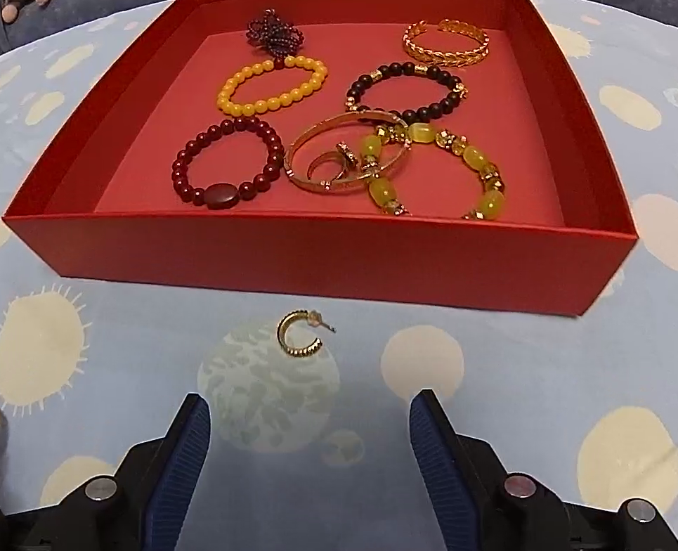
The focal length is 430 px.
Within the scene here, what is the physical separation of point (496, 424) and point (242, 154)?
172mm

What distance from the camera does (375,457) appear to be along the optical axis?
132 mm

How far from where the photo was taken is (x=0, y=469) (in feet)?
0.437

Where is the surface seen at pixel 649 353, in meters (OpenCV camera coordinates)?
(0.123, 0.029, 0.138)

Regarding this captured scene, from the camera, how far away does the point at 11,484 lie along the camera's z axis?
0.130m

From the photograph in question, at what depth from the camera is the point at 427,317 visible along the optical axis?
0.157 m

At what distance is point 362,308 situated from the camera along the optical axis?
0.161 m

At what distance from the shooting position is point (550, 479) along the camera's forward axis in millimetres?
120

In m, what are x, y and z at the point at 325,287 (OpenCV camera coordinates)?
(-0.005, 0.004, 0.158)

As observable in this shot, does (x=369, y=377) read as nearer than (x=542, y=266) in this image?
No

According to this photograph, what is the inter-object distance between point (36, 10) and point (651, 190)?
1221mm

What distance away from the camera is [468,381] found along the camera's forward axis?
143mm

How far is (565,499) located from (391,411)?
0.068m

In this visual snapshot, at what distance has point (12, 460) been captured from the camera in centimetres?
13.5

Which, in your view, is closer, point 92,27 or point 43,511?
point 43,511

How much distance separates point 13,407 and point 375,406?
0.159m

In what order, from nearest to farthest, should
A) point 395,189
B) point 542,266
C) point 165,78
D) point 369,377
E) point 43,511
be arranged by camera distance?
point 43,511
point 542,266
point 369,377
point 395,189
point 165,78

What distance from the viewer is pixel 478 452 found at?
0.292ft

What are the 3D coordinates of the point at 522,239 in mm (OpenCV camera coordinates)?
(53, -11, 118)

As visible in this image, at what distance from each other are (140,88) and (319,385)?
0.211 metres

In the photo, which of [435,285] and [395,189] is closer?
[435,285]

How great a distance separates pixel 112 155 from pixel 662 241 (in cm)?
29.0

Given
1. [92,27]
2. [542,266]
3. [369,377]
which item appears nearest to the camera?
[542,266]
